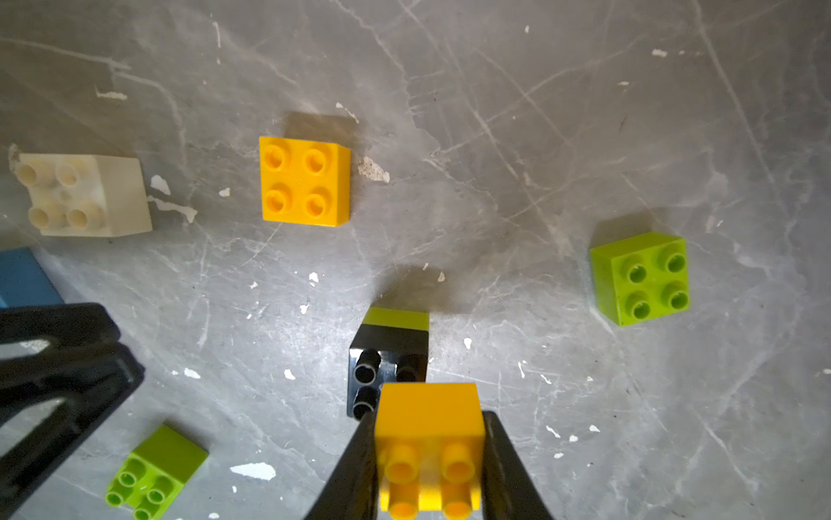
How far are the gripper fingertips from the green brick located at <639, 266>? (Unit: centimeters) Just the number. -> 10.7
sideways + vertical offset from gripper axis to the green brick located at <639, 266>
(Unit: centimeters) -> right by 9.0, then up by 3.0
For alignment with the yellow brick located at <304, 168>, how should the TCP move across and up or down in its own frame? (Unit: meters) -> left by 0.049, then up by 0.067
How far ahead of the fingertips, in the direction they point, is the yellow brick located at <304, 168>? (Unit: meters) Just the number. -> 0.055
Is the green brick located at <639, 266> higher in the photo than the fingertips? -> yes
